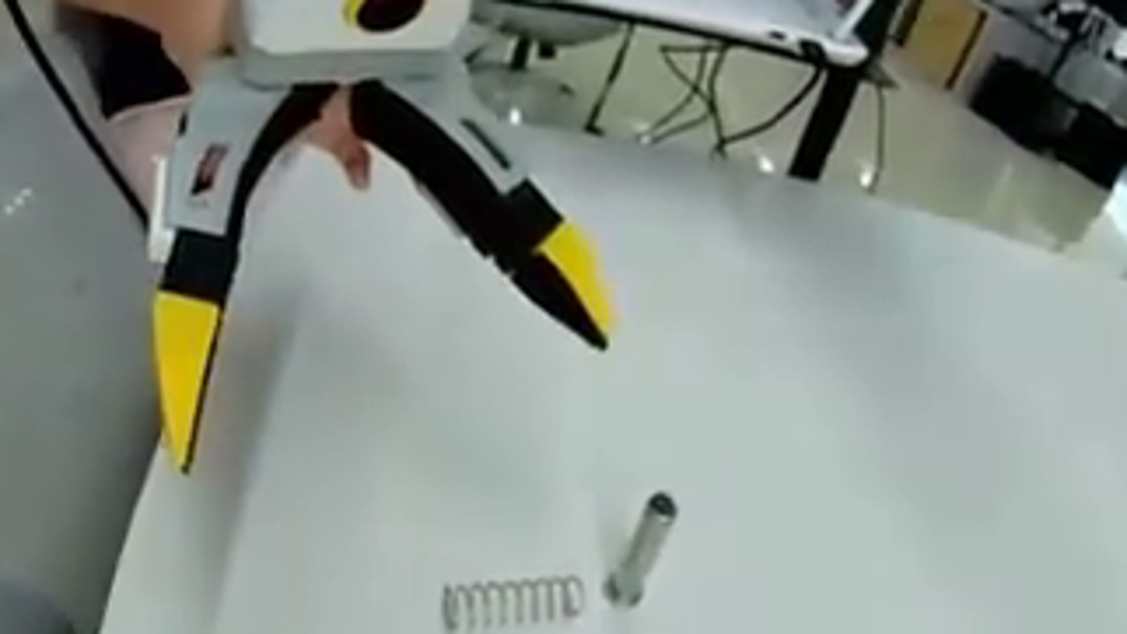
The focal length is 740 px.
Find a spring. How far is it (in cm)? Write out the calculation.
Position in the image: (526, 600)
Edge pixels: (442, 609), (581, 598)
Size in the image = sqrt((581 - 442)^2 + (609 - 598)^2) = 139 px
Physical size: about 5.4 cm
Distance from the camera = focal length * physical size / size in the image = 740 * 5.4 / 139 = 28.7 cm
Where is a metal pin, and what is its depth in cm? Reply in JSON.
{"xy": [659, 513], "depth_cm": 25.3}
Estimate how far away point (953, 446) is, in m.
0.42
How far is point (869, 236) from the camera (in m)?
0.60
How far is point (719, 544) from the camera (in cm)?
32.4
